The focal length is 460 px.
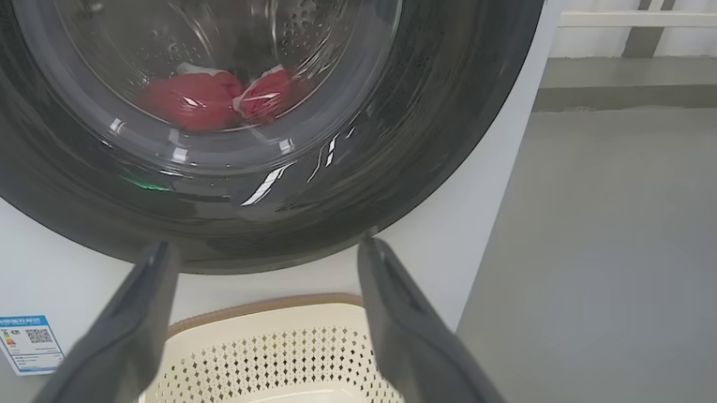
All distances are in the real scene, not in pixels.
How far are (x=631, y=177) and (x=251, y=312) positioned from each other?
89.1 cm

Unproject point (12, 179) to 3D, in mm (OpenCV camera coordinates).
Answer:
(-286, -17, 328)

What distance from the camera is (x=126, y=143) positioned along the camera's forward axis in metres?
0.383

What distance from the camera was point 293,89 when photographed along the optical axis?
0.447 meters

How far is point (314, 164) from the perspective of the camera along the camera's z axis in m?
0.400

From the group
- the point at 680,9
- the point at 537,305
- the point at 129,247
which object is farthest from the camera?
the point at 680,9

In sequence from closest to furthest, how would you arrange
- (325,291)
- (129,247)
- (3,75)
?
(3,75) → (129,247) → (325,291)

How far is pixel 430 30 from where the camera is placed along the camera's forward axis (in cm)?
34.5

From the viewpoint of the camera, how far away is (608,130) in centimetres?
122.5

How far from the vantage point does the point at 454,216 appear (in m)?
0.512

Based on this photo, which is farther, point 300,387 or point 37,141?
point 300,387

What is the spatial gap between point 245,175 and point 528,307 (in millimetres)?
516

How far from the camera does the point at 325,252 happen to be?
43.7cm

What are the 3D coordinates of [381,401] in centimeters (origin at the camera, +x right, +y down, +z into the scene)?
(2.5, 23.1, 54.7)

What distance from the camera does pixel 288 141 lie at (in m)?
0.431

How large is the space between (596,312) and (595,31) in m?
1.028

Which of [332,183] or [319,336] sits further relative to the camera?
[319,336]

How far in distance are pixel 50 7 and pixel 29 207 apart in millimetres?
171

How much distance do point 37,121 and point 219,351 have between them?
33.0cm

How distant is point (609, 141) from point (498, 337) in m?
0.715

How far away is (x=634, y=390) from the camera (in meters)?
0.647

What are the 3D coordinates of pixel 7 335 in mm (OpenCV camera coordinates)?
(-422, 167, 483)

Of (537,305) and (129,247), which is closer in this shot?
(129,247)
